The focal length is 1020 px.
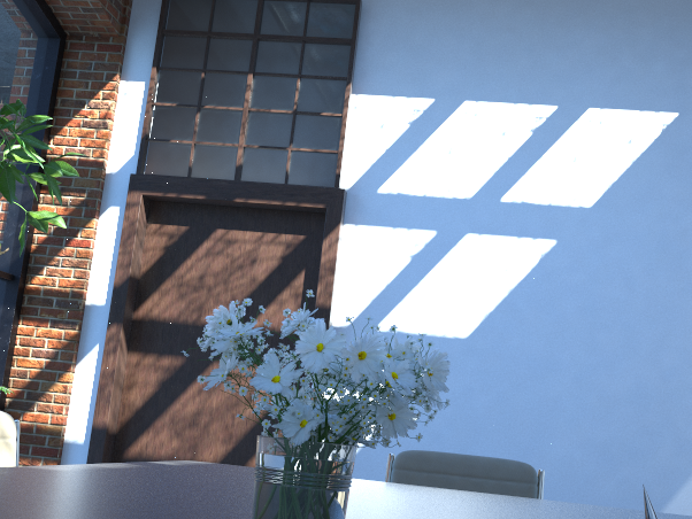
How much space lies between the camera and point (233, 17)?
22.0 feet

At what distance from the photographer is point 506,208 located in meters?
6.22

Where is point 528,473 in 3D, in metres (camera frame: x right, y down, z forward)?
(0.64, 0.75, 3.52)

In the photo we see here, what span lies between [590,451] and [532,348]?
69cm

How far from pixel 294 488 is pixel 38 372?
5650mm

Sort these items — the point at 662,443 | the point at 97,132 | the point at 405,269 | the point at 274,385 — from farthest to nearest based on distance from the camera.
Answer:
the point at 97,132, the point at 405,269, the point at 662,443, the point at 274,385

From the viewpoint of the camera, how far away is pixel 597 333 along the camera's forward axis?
5989mm

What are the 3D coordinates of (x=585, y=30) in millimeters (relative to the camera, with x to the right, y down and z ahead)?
(1508, -1443, 6341)

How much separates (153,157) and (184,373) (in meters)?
1.40

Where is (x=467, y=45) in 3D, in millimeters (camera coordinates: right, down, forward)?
(773, -1366, 6457)

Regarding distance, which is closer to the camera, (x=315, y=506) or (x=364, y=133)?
(x=315, y=506)

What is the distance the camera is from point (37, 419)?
6433 mm

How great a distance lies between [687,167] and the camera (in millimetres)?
6073

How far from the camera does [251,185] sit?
644 cm

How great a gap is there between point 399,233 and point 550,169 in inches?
39.7

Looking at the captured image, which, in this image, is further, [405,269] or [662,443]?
[405,269]

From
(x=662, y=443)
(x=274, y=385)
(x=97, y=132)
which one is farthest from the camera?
(x=97, y=132)

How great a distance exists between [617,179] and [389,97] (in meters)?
1.53

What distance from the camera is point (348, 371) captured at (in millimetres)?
1101

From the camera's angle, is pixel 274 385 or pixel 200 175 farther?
pixel 200 175

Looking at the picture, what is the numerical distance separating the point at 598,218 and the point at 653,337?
30.8 inches

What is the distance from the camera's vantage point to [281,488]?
1.18m

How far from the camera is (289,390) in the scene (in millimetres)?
1130
